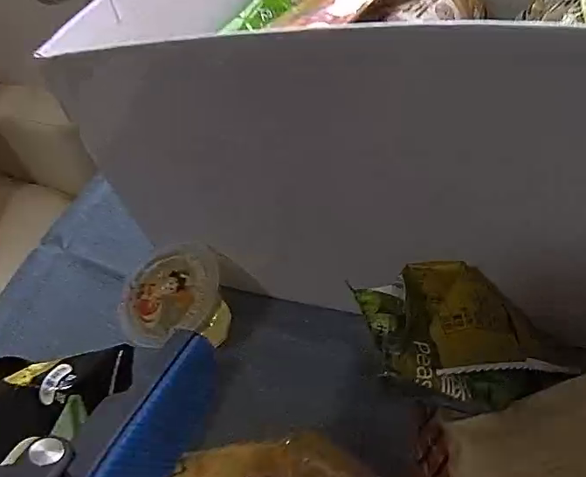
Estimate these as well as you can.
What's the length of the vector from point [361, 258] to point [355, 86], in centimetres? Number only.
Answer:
6.7
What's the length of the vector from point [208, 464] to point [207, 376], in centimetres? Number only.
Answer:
6.2
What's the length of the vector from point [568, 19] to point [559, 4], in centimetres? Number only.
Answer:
1.7
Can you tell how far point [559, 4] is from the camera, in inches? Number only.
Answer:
8.0
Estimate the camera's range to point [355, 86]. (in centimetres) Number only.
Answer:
11.5
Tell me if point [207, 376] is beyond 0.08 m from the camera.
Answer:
Yes.
